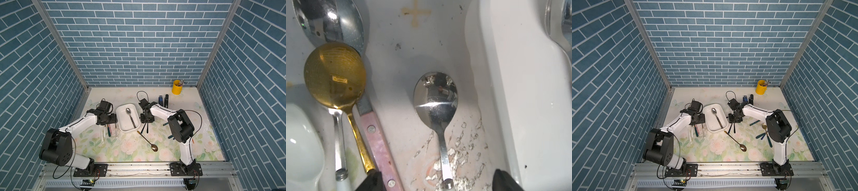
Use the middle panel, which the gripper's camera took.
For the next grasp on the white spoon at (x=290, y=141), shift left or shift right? left
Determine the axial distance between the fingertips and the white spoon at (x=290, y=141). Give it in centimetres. around 2.9 cm
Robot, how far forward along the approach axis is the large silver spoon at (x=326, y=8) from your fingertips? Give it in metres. around 0.056 m
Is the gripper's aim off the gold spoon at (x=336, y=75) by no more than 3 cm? no
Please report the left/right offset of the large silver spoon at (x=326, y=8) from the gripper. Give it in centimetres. 7.3 cm left
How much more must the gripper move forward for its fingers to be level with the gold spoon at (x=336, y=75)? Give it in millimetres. around 47 mm
